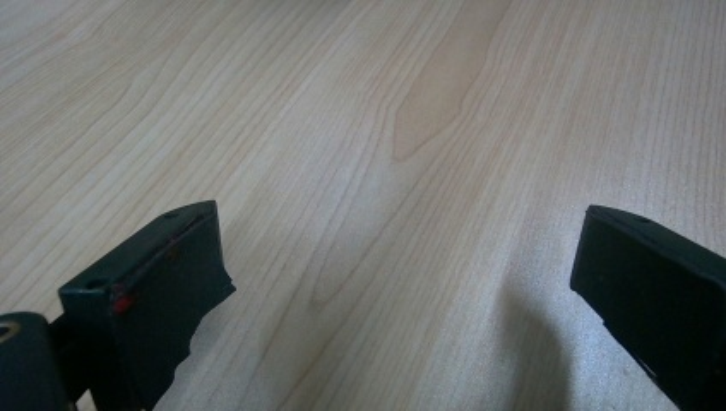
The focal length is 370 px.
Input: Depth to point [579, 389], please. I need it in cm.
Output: 9.5 centimeters from the camera.
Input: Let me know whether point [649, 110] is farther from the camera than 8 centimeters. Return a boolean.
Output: true
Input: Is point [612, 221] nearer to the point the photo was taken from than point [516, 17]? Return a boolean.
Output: true
